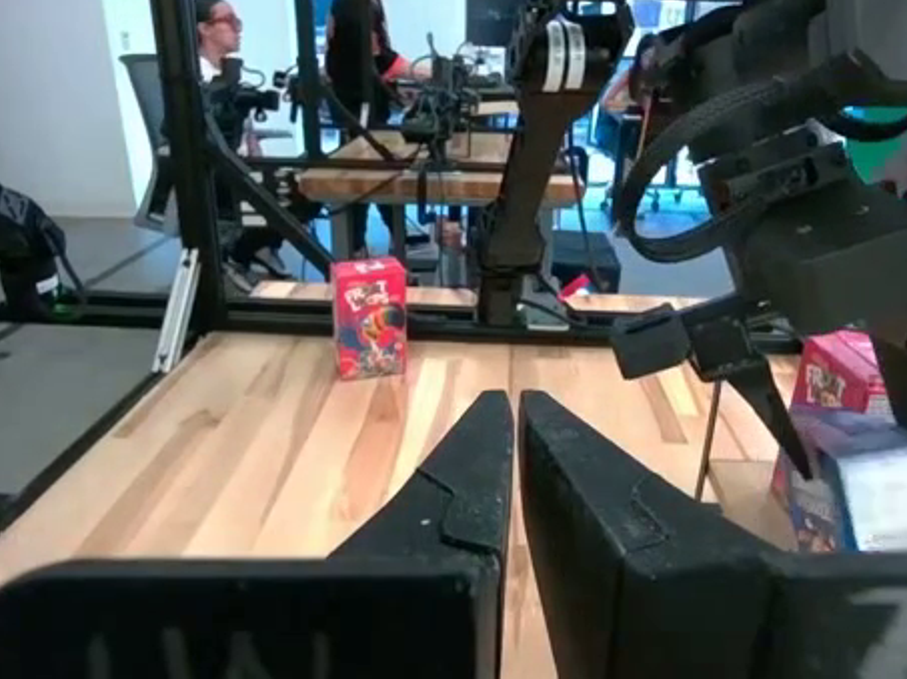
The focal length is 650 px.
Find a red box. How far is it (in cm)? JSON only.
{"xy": [369, 281], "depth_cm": 66.3}
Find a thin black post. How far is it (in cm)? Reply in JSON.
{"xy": [173, 7], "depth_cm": 68.0}
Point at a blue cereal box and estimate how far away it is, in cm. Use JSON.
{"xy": [871, 507], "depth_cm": 27.4}
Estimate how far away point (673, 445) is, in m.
0.592
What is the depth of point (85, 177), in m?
3.798
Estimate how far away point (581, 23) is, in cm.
50.0
